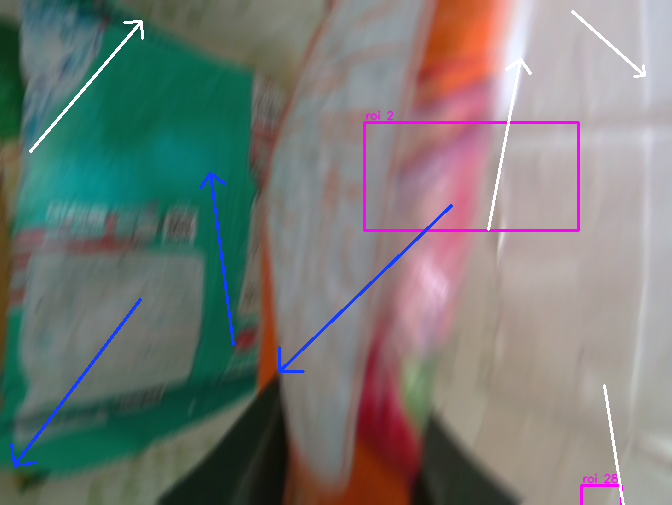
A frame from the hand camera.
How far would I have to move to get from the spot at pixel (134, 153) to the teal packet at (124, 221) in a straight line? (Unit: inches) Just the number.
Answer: 1
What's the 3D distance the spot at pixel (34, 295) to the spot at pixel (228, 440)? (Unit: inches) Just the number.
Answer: 4
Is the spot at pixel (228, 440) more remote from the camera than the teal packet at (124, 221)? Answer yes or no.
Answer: No.
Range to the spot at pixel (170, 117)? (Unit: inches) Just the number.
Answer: 6
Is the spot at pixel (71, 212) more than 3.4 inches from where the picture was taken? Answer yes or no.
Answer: Yes.
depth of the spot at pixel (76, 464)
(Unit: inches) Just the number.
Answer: 6
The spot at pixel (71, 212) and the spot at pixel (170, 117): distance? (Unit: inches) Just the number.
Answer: 2
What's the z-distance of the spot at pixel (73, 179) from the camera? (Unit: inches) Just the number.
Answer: 5
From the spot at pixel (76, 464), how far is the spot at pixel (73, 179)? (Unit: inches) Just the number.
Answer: 4
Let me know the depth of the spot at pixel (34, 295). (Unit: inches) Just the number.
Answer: 5
